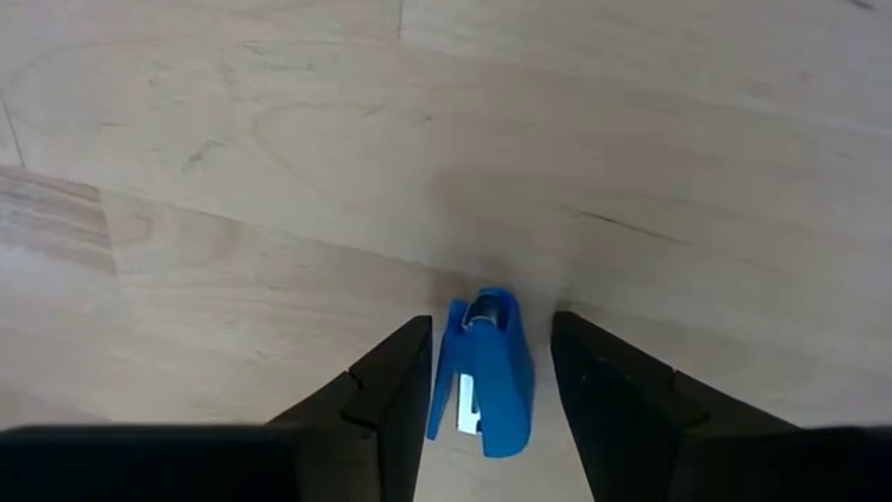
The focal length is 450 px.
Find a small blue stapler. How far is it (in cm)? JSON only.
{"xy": [482, 374], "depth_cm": 9.7}
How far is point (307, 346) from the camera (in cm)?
12.6
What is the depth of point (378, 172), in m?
0.098
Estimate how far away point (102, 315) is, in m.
0.137
